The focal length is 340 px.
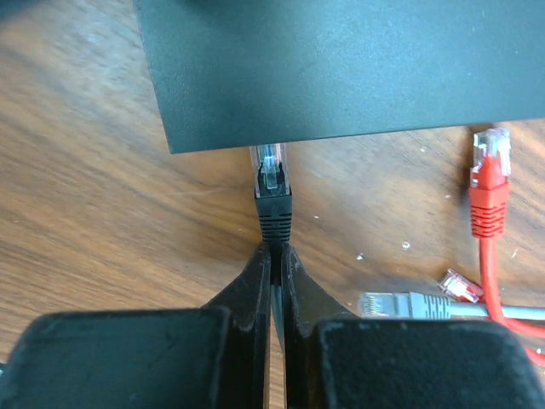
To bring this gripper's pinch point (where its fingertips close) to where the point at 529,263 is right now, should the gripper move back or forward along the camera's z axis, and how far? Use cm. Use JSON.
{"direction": "forward", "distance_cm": 1.9}

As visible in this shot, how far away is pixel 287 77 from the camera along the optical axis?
0.088 metres

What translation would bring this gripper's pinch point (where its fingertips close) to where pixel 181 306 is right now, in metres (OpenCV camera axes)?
(-0.046, 0.029, 0.015)

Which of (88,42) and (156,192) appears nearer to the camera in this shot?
(88,42)

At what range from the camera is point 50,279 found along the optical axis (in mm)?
149

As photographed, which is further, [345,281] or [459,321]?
[345,281]

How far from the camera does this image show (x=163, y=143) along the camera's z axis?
12.2 cm

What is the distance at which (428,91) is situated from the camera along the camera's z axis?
0.094m

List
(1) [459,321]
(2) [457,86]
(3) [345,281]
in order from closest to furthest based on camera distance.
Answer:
(1) [459,321] < (2) [457,86] < (3) [345,281]

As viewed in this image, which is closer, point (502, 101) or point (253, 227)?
point (502, 101)

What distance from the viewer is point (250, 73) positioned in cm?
8.7

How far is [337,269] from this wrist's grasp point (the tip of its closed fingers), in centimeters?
3.3

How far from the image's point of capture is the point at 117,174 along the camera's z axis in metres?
0.126

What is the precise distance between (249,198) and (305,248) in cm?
3.5

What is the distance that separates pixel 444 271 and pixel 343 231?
6.1 centimetres

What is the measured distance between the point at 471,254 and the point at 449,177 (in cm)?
4.8

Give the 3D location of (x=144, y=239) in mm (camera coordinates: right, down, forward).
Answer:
(-58, 13, 142)

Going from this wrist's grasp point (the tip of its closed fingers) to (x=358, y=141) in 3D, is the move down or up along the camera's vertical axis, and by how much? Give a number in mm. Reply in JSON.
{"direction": "up", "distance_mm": 44}

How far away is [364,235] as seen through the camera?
5.93 inches

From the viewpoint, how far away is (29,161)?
0.121 meters

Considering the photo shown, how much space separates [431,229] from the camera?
0.152 metres

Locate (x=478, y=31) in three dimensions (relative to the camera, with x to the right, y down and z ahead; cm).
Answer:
(5.3, -4.7, 8.8)

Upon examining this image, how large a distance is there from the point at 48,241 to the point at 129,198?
0.042 m

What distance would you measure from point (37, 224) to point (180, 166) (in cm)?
6.5

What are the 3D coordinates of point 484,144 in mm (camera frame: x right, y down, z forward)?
(77, -24, 124)

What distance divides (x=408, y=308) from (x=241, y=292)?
3.69 inches

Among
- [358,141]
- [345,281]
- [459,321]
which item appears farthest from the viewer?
[345,281]
